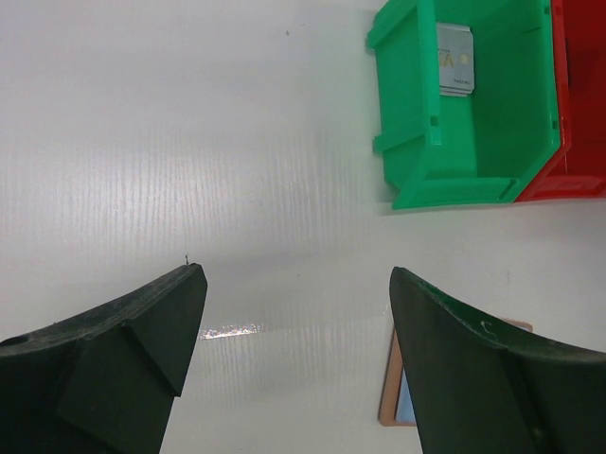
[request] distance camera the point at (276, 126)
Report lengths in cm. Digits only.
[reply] 29.1
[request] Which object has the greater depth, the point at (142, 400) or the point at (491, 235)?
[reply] point at (491, 235)
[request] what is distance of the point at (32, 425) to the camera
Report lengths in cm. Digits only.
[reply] 6.2
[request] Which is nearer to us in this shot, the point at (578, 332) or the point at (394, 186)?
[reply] point at (394, 186)
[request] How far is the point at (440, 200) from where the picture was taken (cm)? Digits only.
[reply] 30.3
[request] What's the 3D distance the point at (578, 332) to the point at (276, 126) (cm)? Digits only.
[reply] 38.0
